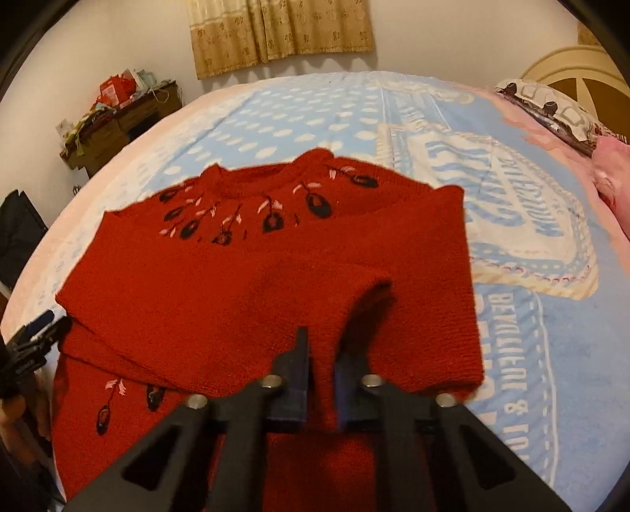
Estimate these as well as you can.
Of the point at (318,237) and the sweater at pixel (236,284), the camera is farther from the point at (318,237).
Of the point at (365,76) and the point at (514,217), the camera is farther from the point at (365,76).
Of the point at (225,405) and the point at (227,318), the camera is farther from the point at (227,318).
